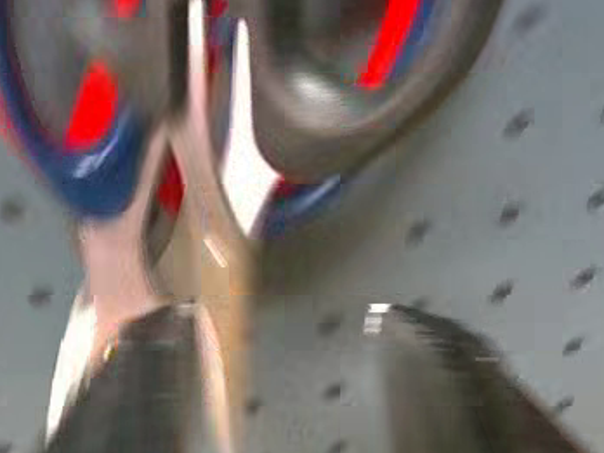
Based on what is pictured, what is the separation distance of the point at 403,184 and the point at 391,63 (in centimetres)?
3.6

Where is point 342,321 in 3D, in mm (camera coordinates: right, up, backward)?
(11, -27, -191)

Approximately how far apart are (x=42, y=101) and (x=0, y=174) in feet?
0.083

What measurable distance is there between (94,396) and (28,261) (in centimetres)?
9.3

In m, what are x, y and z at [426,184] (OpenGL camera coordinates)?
(0.030, 0.010, -0.176)

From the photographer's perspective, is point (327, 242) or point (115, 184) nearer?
point (115, 184)

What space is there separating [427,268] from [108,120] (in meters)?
0.098

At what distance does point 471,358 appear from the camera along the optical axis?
0.313 ft

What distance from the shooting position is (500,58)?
0.538 ft

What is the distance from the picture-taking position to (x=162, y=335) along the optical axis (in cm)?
9.6

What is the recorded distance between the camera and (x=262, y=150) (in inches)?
4.61

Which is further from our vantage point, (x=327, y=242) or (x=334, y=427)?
(x=334, y=427)

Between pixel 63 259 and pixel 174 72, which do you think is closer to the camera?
pixel 174 72

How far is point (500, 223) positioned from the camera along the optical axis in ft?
0.610

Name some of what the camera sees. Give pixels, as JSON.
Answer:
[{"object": "blades", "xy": [214, 318]}]

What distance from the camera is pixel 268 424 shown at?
204 millimetres

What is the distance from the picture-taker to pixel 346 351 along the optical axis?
0.644ft

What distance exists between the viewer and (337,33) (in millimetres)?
150
